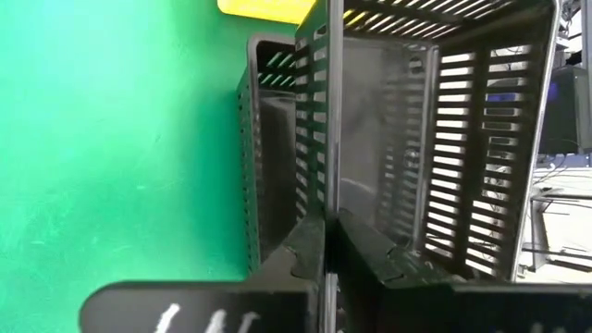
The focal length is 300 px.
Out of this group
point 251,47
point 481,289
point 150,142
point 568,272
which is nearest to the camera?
point 481,289

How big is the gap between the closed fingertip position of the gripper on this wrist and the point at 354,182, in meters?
0.09

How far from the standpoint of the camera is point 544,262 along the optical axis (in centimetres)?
202.0

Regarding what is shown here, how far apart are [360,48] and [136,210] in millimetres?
158

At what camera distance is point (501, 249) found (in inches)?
6.64

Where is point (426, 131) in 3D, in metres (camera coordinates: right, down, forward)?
(0.089, -0.025, 0.204)

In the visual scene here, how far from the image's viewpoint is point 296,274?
61 millimetres

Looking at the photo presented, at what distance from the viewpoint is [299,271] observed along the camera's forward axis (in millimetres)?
62

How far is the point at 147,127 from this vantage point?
16.0cm

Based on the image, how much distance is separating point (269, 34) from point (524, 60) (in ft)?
0.45

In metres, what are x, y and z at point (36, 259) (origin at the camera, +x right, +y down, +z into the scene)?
(-0.118, 0.041, 0.135)

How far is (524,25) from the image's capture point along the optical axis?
0.16 metres

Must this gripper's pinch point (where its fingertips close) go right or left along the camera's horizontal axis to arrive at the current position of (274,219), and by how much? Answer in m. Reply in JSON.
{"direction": "left", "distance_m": 0.024}

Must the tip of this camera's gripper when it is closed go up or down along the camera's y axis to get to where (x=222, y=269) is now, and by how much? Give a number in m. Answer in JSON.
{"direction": "down", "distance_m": 0.043}

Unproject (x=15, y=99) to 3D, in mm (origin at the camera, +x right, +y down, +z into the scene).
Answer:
(-124, -31, 132)

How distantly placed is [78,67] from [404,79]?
184 millimetres

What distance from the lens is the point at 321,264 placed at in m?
0.07

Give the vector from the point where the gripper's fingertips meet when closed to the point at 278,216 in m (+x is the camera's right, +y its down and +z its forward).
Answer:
(-0.021, 0.011, 0.074)

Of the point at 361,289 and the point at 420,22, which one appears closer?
the point at 361,289

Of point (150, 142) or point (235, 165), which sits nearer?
point (150, 142)

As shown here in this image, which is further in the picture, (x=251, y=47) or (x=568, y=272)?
(x=568, y=272)

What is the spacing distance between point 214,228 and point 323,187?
0.339 feet

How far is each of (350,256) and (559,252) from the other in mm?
2731

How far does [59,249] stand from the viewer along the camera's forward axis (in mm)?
140

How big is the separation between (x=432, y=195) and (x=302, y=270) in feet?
0.56

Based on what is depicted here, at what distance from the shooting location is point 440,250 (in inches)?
7.84

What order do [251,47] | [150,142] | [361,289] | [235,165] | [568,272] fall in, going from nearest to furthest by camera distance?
[361,289] → [251,47] → [150,142] → [235,165] → [568,272]
